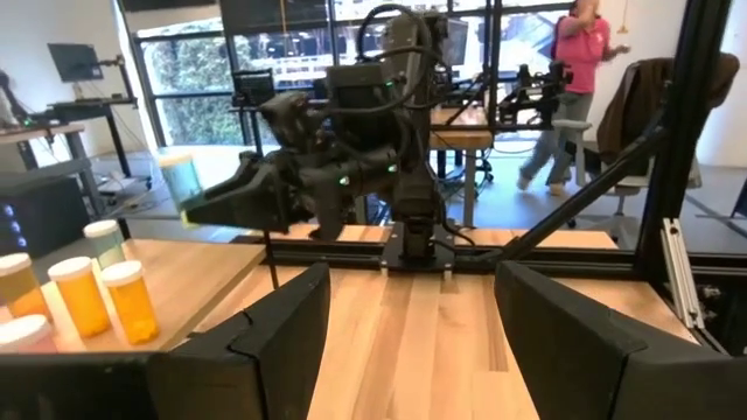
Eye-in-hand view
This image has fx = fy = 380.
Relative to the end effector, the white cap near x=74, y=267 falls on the left.
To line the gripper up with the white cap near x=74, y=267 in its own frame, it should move 0.246 m left and 0.083 m down.
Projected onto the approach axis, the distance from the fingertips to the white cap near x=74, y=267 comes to 0.161 m.
